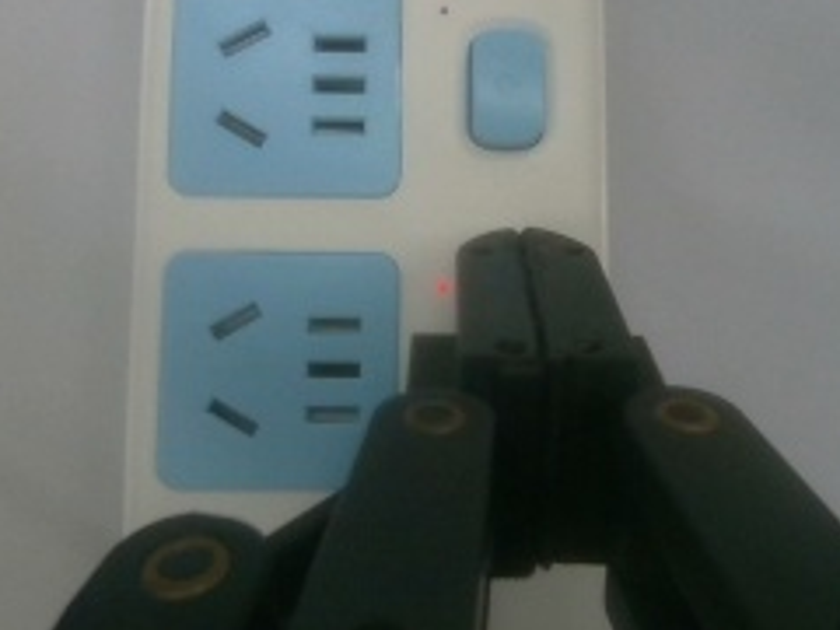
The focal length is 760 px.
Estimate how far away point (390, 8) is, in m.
0.115
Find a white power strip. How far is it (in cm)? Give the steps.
Pixel: (376, 92)
Endpoints: (142, 169), (603, 181)
Apparent span = sqrt((603 - 142)**2 + (181 - 169)**2) = 461 px
Actual span ~ 6.8 cm
Distance from the camera = focal length * actual span / apparent span = 760 * 6.8 / 461 = 11.2 cm
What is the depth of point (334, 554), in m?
0.057
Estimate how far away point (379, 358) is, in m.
0.110
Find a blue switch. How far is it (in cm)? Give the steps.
Pixel: (505, 57)
Endpoints: (507, 29), (507, 148)
Apparent span = 148 - 29 = 119 px
Actual span ~ 1.8 cm
Distance from the camera = focal length * actual span / apparent span = 760 * 1.8 / 119 = 11.5 cm
